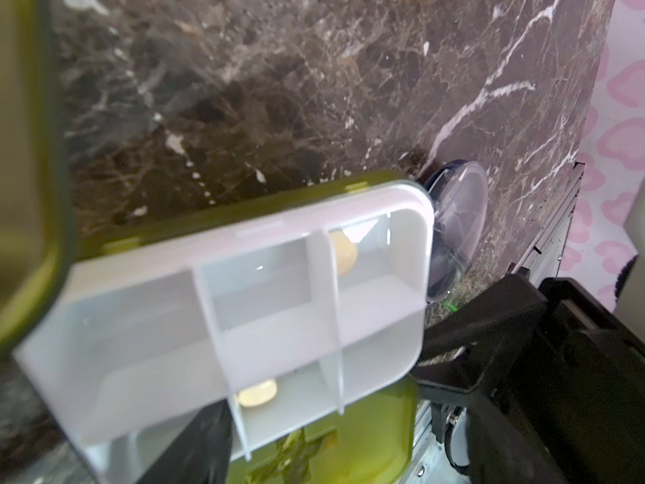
From where the camera is, is the surface at <456, 119> the more distant one compared to the surface at <197, 435>? Answer yes or no.
Yes
How do the surface at <536, 27> and the surface at <617, 83> compare, which is closer to the camera?
The surface at <536, 27> is closer to the camera.
Which sits in front relative to the camera, the surface at <530, 324> or the surface at <13, 36>?
I'd say the surface at <13, 36>.
Estimate depth: the surface at <587, 92>.
About 36.6 centimeters.
Next, the distance between the surface at <456, 119> and the surface at <530, 324>.
My estimate is 10.1 centimeters.
